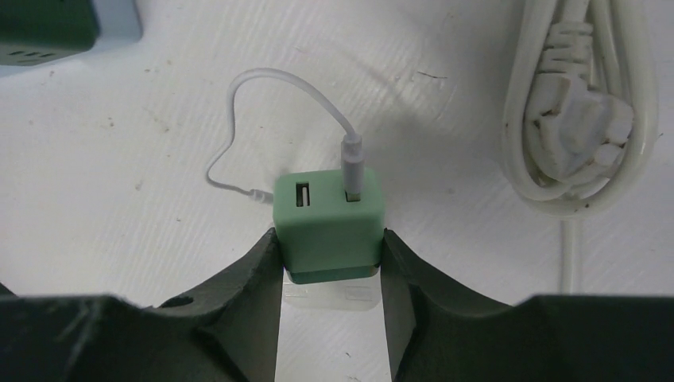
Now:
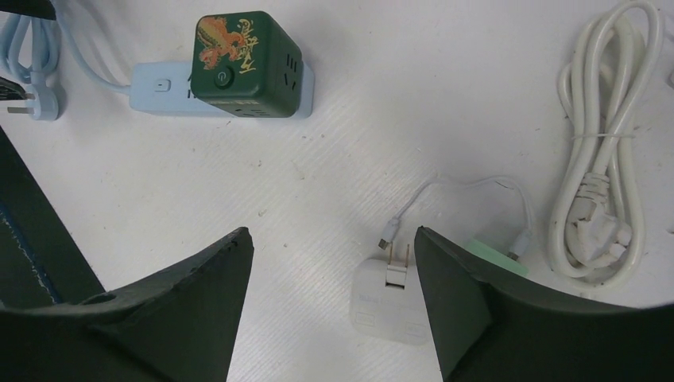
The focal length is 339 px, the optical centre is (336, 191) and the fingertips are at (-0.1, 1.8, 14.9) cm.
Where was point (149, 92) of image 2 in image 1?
out of view
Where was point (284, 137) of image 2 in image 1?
[123, 77]
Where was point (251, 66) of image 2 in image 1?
out of view
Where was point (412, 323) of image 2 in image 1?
[353, 287]
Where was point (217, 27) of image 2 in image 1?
out of view
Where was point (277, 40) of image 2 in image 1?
out of view
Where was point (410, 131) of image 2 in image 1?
[279, 21]
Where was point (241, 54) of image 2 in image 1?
out of view
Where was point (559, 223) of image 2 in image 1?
[514, 124]
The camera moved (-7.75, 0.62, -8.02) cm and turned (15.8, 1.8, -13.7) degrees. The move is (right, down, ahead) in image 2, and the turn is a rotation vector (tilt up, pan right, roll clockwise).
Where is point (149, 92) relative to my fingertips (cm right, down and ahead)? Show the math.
Same point in image 1: out of view, so can't triangulate
Depth by eye ≈ 30.6 cm
Right of the camera = (x - centre x) · depth / focal length = (149 - 336) · 30.6 / 339 = -16.9 cm
Down from the camera = (y - centre y) · depth / focal length = (92 - 191) · 30.6 / 339 = -8.9 cm
Offset = (right, down, depth) - fingertips = (-16.9, -8.9, 30.6) - (-0.1, 1.8, 14.9) = (-16.8, -10.7, 15.7) cm
Is that point where the fingertips would close? no
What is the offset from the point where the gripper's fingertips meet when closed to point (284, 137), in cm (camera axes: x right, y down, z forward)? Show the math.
Same point in image 1: (123, 77)
Lens distortion: small
Corrected for the turn = (123, 77) rotated by (-15.8, -1.8, 13.7) degrees = (144, 127)
Parallax in x = 144 - 284 = -140 px
Pixels from centre = 144 - 336 = -192 px
Depth = (focal length · move right - pixels from centre · move ahead) / parallax = (339 · (-7.75) - (-192) · (-8.02)) / (-140) = (-2627.25 - 1539.84) / (-140) = -4167.09 / (-140) = 29.8 cm
Right of the camera = (x - centre x) · depth / focal length = (284 - 336) · 29.8 / 339 = -4.6 cm
Down from the camera = (y - centre y) · depth / focal length = (137 - 191) · 29.8 / 339 = -4.7 cm
Offset = (right, down, depth) - fingertips = (-4.6, -4.7, 29.8) - (-0.1, 1.8, 14.9) = (-4.5, -6.5, 14.9) cm
Is that point where the fingertips would close? no
